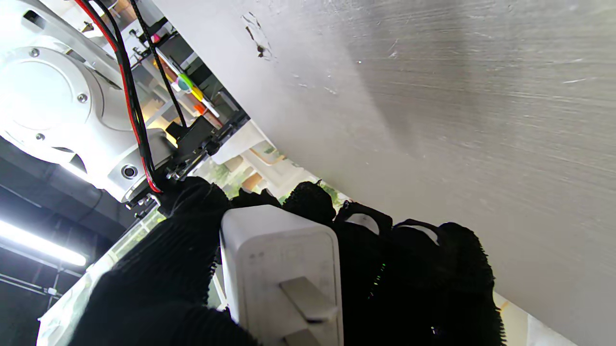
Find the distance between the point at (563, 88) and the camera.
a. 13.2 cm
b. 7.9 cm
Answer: a
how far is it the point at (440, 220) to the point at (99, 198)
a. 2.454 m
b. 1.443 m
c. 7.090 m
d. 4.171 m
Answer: d
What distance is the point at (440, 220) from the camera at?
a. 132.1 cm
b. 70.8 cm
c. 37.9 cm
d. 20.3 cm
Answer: c
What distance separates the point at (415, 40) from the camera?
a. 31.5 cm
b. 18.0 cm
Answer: b
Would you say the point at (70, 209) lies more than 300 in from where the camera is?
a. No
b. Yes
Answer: a
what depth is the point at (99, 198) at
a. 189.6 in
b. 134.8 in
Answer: b
